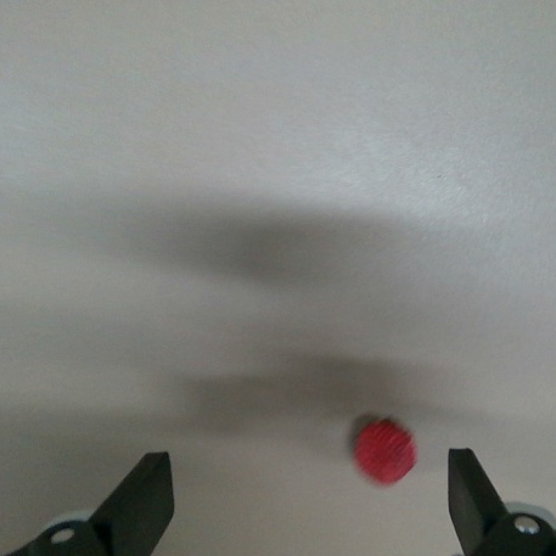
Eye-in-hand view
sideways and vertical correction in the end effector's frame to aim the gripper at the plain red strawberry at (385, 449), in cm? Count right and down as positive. [3.3, 2.7]
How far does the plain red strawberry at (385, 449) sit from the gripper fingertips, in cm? 8.3
